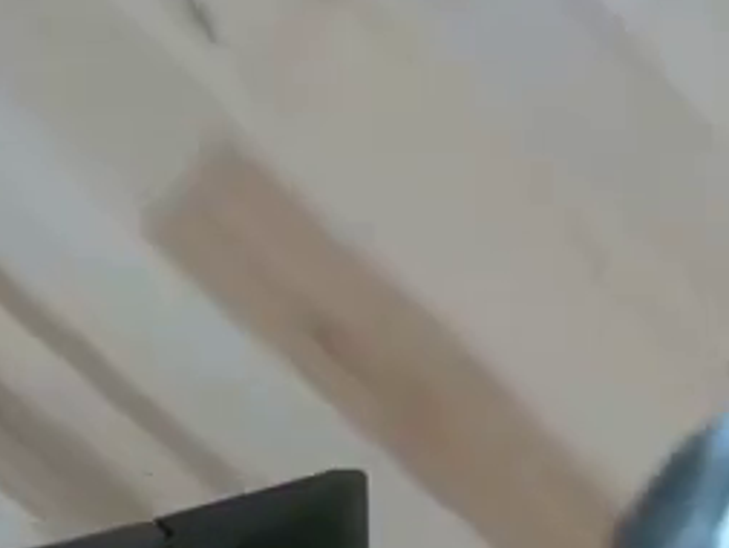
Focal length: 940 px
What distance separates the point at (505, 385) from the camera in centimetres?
about 27.2 cm

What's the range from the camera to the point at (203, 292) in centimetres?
about 27.3 cm

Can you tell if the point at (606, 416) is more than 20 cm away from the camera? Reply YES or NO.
YES

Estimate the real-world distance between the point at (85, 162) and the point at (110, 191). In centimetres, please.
about 1.0 cm

